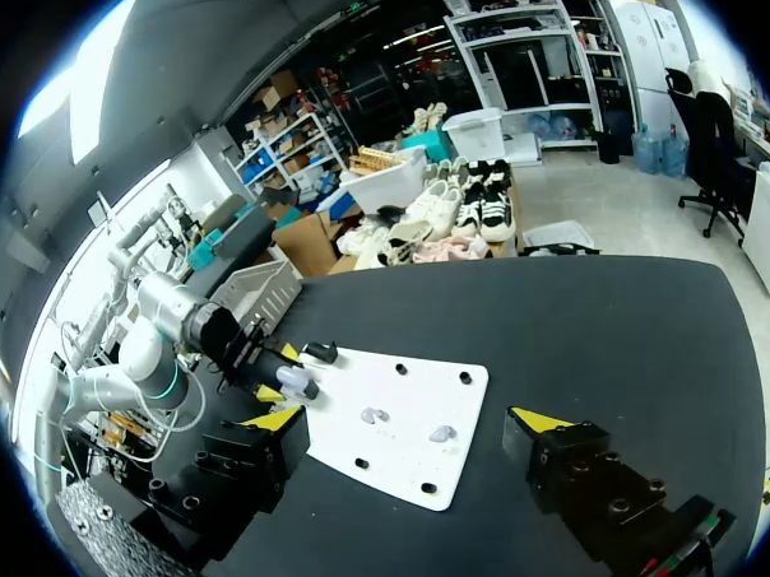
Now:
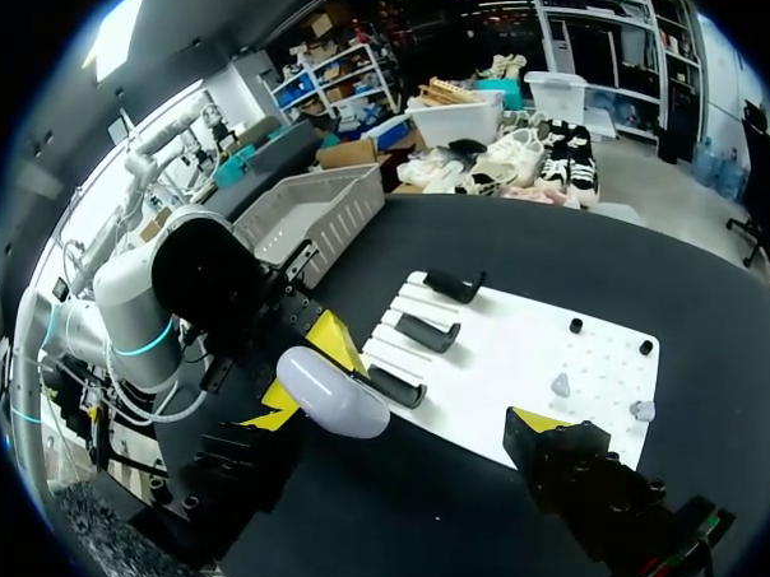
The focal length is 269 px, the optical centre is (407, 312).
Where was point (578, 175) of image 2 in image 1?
[488, 213]
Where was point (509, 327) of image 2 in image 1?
[356, 378]
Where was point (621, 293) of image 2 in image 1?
[458, 332]
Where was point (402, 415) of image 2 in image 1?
hidden
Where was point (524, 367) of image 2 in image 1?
[362, 405]
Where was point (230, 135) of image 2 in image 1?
[194, 225]
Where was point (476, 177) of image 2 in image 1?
[392, 242]
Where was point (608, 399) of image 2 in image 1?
[426, 425]
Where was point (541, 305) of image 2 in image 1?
[381, 357]
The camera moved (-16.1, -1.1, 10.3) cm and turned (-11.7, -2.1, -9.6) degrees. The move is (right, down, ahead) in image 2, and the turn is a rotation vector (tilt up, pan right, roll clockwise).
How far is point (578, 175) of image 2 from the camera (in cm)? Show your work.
Same point in image 1: (488, 213)
Lens distortion: too large to triangulate
Depth by eye ≈ 61.1 cm
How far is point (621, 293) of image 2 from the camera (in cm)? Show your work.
Same point in image 1: (458, 332)
Lens distortion: too large to triangulate
Depth by eye ≈ 22.8 cm
